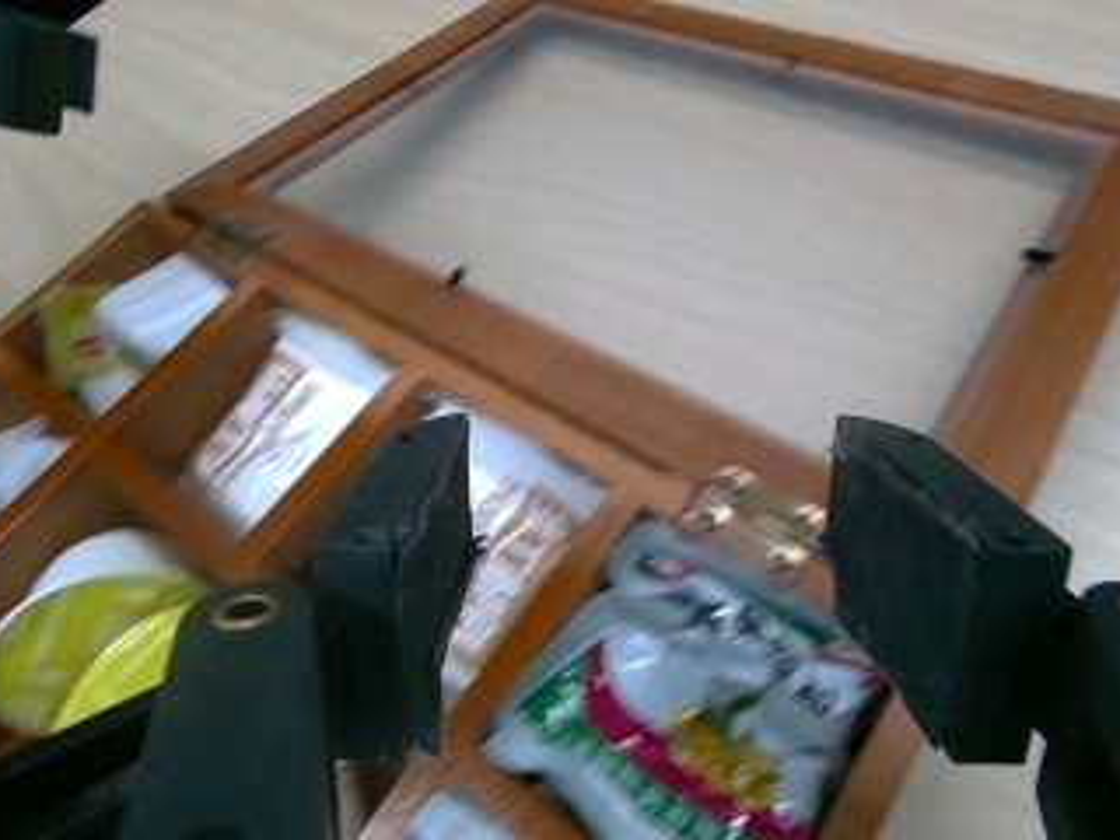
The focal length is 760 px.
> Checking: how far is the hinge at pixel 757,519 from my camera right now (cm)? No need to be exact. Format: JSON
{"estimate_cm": 15}
